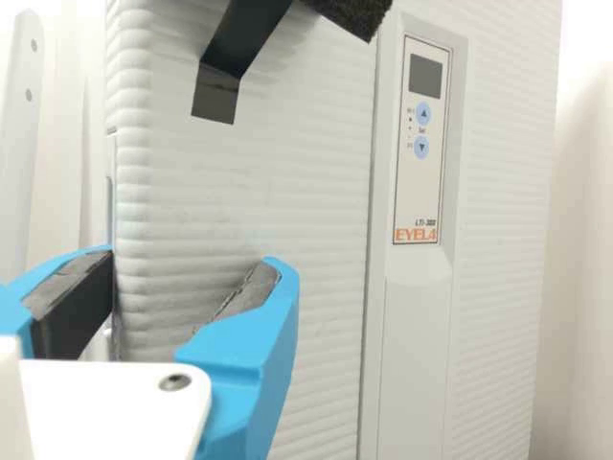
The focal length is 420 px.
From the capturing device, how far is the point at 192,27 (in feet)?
0.315

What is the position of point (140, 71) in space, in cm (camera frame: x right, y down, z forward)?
(-3.7, -3.4, 9.1)

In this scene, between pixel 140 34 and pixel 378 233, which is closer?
pixel 140 34

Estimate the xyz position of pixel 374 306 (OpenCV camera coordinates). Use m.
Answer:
(0.021, 0.024, 0.133)

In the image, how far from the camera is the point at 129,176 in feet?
0.304

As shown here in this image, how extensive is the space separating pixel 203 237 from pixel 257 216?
1.5 centimetres

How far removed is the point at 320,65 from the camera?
114 mm

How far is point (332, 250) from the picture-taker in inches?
4.80

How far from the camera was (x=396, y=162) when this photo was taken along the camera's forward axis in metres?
0.133

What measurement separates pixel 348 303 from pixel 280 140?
0.174ft

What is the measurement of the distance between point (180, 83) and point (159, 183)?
23mm

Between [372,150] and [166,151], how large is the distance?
6.1 centimetres

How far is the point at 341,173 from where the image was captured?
12.1 cm

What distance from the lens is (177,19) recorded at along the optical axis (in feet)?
0.307

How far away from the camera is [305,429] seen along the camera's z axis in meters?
0.122

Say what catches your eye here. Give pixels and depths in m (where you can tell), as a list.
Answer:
- printed label (420, 196)
- ribbed door (239, 183): 0.104 m
- small display (425, 77): 0.136 m
